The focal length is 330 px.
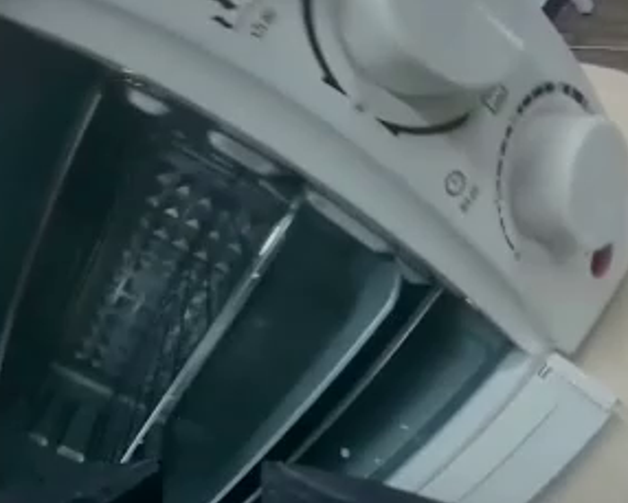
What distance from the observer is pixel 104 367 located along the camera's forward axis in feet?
1.05

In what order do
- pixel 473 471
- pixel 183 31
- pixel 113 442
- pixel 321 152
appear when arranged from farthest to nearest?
pixel 113 442, pixel 473 471, pixel 321 152, pixel 183 31

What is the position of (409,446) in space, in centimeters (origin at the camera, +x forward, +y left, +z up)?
(14.9, -5.1, -9.2)

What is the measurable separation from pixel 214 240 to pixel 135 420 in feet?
0.78

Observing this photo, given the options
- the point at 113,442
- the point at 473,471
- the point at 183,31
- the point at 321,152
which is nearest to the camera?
the point at 183,31

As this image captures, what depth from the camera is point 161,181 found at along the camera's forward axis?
0.991ft

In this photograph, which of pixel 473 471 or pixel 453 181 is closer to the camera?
pixel 453 181

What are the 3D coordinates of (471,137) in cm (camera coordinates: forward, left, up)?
(8.5, -4.0, 2.9)

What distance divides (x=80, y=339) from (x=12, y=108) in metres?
0.32

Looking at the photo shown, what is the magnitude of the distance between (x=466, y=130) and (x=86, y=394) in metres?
0.42

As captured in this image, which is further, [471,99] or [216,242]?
[216,242]

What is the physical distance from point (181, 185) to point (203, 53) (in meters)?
0.27

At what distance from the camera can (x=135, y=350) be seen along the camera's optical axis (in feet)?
1.07

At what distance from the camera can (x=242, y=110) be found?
0.07 metres

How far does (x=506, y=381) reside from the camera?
0.13m

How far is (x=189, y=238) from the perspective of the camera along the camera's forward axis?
32.1cm

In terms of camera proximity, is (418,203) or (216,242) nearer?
(418,203)

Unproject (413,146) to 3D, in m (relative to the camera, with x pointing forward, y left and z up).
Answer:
(0.082, -0.024, 0.025)

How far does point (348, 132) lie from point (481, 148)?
0.118ft

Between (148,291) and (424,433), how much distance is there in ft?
0.95

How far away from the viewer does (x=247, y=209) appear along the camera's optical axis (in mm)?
326

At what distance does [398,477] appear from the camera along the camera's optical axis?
0.460 ft

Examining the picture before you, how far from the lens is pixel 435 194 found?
8.8 cm
